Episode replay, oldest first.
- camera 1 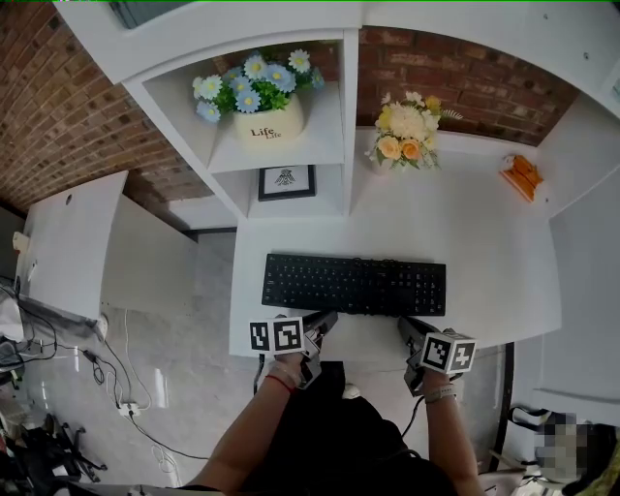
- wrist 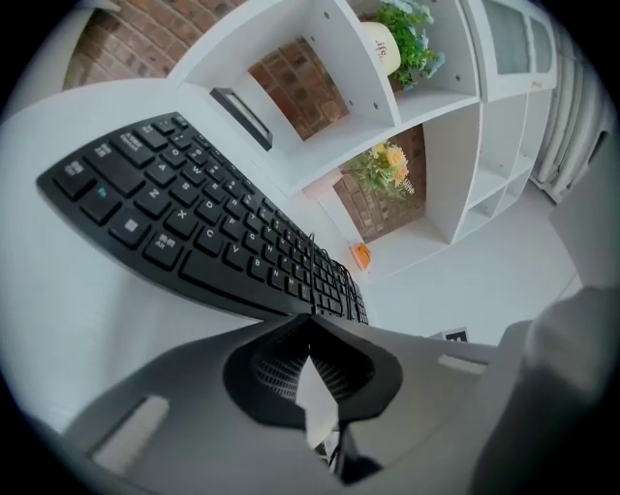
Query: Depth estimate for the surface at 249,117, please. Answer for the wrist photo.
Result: 8.9 inches
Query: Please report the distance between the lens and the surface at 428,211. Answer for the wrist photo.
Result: 27.7 inches
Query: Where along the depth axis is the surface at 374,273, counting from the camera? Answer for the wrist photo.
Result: 31.5 inches
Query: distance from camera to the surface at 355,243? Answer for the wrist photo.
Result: 30.8 inches
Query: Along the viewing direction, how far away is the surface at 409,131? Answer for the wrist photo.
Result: 17.6 inches
